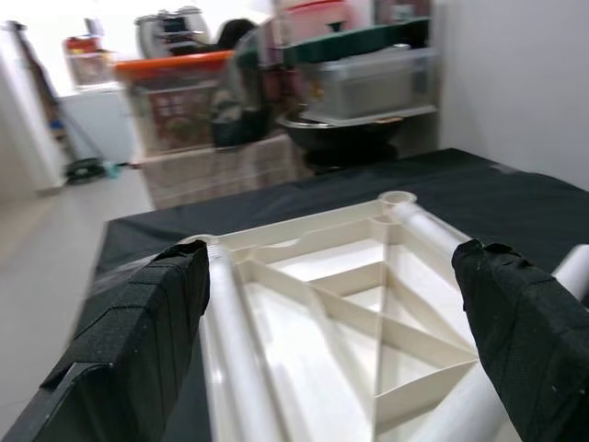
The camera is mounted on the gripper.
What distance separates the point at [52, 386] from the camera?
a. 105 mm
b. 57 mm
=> b. 57 mm
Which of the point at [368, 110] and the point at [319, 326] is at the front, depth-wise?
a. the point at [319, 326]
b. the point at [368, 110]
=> a. the point at [319, 326]
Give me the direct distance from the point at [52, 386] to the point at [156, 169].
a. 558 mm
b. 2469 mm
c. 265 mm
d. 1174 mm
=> d. 1174 mm
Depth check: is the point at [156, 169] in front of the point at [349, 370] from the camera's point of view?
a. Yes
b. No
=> b. No
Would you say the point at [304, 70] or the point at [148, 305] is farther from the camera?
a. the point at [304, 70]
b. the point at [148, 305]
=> a. the point at [304, 70]
